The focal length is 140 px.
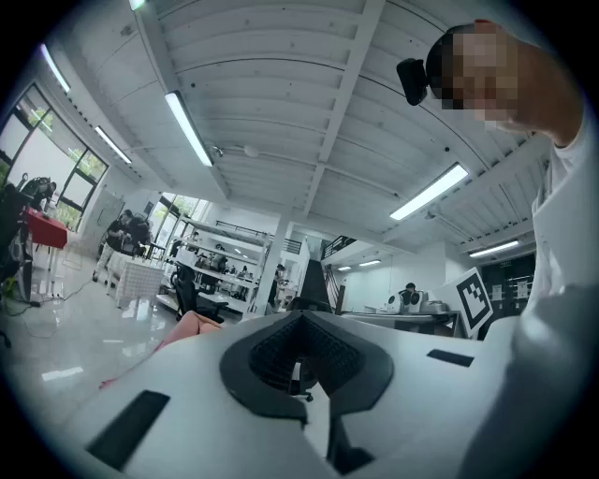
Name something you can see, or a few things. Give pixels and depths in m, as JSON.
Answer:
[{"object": "pink chair", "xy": [186, 327], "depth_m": 0.639}]

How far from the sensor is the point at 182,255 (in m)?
2.42

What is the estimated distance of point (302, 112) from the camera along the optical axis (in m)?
1.23

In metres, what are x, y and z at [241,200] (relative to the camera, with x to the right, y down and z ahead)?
(-1.395, -0.943, 3.172)

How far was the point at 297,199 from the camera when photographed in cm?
290.5

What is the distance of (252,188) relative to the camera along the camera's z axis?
2842 millimetres

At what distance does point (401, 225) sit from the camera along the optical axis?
8.651ft

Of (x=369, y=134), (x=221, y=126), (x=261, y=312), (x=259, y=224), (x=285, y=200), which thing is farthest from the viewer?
(x=259, y=224)

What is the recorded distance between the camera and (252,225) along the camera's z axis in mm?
7284

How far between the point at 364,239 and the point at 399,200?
1.41 m

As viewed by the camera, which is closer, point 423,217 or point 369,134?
point 369,134

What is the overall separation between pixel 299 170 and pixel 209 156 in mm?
1383

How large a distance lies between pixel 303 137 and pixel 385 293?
473.6 cm

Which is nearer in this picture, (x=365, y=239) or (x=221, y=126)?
(x=221, y=126)

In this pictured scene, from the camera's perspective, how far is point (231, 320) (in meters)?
2.31

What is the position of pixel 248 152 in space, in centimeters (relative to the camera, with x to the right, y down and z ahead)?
(-65.2, -111.1, 155.3)

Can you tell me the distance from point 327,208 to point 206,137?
2.56 m

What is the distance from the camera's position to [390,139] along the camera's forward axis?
124.1 centimetres
